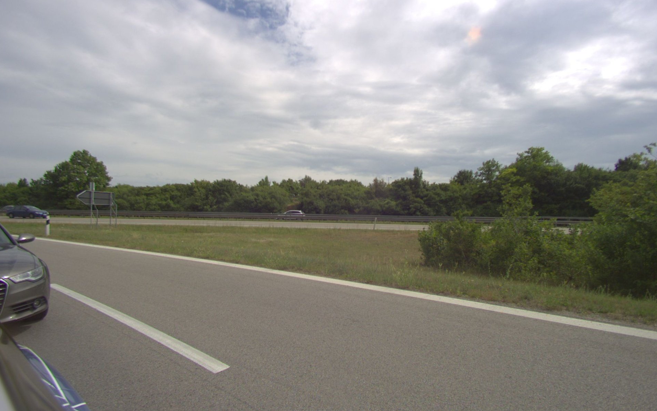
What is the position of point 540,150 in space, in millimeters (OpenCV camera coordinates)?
(35640, -8984, 58124)

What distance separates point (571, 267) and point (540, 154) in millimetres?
55664

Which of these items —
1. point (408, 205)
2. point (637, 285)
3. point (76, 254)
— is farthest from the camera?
point (408, 205)

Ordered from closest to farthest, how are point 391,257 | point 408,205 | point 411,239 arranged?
point 391,257 < point 411,239 < point 408,205

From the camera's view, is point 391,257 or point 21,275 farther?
point 391,257

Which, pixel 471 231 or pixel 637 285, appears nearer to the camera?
pixel 637 285

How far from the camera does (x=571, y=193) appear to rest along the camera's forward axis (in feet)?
179

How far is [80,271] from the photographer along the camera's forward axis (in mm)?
8267

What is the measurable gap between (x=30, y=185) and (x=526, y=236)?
280 feet

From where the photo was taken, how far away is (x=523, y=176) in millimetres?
56590

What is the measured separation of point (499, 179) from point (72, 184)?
79.3 m

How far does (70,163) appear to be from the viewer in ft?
218

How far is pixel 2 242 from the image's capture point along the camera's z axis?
4880 millimetres

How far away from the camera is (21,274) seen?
13.6 feet

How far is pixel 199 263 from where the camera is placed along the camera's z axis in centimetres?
922

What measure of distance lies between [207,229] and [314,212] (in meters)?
23.0

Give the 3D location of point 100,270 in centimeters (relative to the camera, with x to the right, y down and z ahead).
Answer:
(-563, 155, 840)

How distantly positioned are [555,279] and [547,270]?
1.12 meters

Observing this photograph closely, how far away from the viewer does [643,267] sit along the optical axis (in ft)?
28.8

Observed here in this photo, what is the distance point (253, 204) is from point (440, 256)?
48284mm

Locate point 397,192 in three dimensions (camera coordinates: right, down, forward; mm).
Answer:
(12181, -2272, 60342)

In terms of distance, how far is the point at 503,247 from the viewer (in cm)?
1192

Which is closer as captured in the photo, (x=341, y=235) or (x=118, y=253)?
(x=118, y=253)
